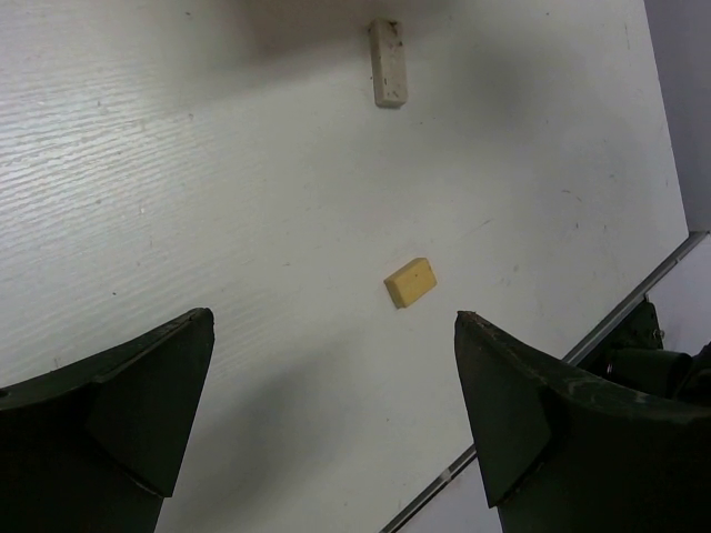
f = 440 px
Query: Can you see if the white eraser at (386, 32) is left of the fingertips? Return a boolean.
Result: false
Query: how far till the fingertips are even with the white eraser at (386, 32)
(in cm)
Result: approx. 21.9 centimeters
